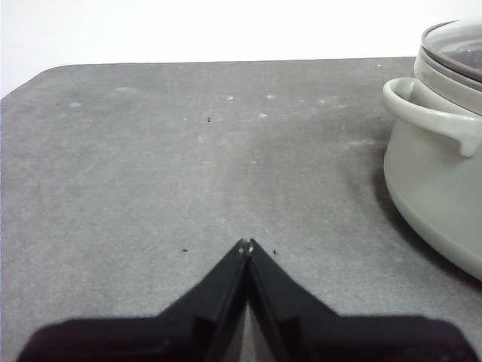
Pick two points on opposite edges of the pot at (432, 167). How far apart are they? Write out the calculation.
True span ≈ 17.9 cm
Opposite edges: (432, 27), (432, 246)
Span in the image = 246 - 27 = 219 px
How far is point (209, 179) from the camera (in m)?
0.358
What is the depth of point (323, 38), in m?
0.689
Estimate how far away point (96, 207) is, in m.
0.324
